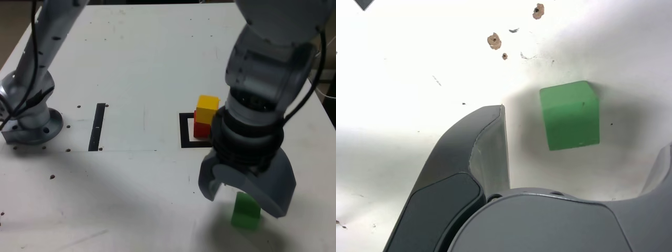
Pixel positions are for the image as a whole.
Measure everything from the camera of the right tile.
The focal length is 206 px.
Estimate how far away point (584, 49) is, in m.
0.16
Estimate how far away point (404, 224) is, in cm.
6.0
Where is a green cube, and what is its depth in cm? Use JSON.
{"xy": [571, 115], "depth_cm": 15.1}
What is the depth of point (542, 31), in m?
0.16
